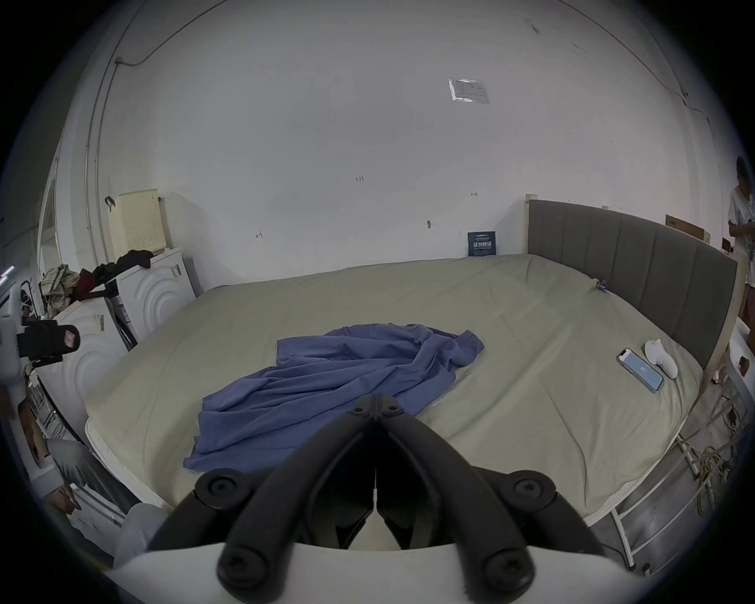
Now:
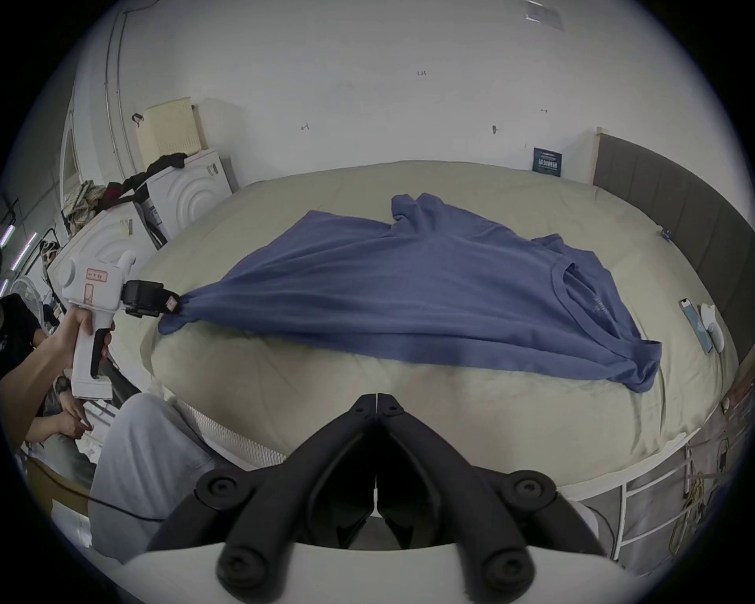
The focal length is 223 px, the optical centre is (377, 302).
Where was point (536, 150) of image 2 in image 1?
[469, 234]
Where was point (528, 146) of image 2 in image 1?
[462, 233]
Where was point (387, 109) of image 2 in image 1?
[330, 218]
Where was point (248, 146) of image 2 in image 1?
[209, 249]
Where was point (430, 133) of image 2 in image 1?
[371, 237]
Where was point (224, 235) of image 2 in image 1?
[190, 357]
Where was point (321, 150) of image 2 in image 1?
[275, 259]
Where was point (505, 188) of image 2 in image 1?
[436, 295]
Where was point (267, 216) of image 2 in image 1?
[226, 341]
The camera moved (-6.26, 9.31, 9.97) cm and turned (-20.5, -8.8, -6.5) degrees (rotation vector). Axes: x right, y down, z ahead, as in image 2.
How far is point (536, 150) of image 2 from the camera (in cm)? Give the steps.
In image 1: (469, 234)
Lens distortion: too large to triangulate
Estimated depth ~ 76.2 cm
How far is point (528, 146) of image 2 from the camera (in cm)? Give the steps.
In image 1: (462, 233)
Lens distortion: too large to triangulate
Estimated depth ~ 76.6 cm
